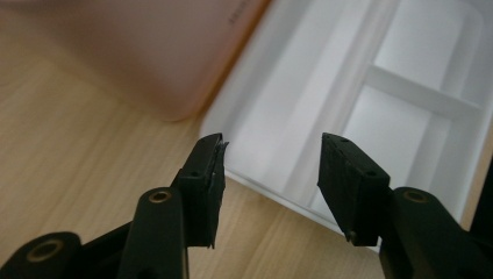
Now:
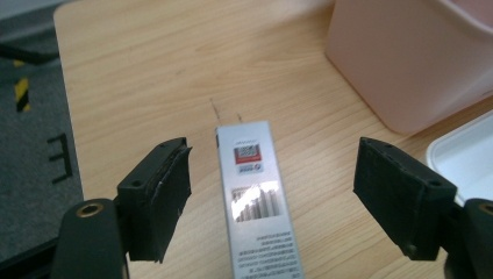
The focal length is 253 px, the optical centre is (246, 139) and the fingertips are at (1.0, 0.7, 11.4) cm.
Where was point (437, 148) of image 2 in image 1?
[222, 122]
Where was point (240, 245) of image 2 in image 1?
out of view
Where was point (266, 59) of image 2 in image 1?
out of view
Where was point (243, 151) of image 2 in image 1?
out of view
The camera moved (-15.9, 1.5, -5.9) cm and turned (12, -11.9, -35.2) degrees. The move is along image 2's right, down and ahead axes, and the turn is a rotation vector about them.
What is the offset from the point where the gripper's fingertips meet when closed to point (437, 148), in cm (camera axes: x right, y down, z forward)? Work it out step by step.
In image 1: (222, 122)
Lens distortion: small
Corrected for the turn = (222, 122) rotated by (-12, 11.9, 35.2) degrees = (270, 177)
Disparity in x = 270 - 437 = -167 px
Pixels from centre = 270 - 246 = 24 px
Depth = (focal length · move right - pixels from centre · move ahead) / disparity = (253 · (-15.9) - 24 · (-5.9)) / (-167) = (-4022.7 - (-141.6)) / (-167) = -3881.1 / (-167) = 23.2 cm
Right of the camera ≈ 17.7 cm
Down from the camera ≈ 0.8 cm
From the fingertips = (right, down, depth) - fingertips = (17.7, 0.8, 23.2) - (1.0, 0.7, 11.4) = (16.7, 0.1, 11.8) cm
Is that point where the fingertips would close? no
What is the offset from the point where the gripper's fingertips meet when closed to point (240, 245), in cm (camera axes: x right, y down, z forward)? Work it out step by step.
In image 1: out of view, so can't triangulate
Estimated depth ≈ 13.3 cm
Right of the camera = (x - centre x) · depth / focal length = (240 - 246) · 13.3 / 253 = -0.3 cm
Down from the camera = (y - centre y) · depth / focal length = (245 - 139) · 13.3 / 253 = 5.6 cm
From the fingertips = (right, down, depth) - fingertips = (-0.3, 5.6, 13.3) - (1.0, 0.7, 11.4) = (-1.3, 4.9, 1.9) cm
Is that point where the fingertips would close? no
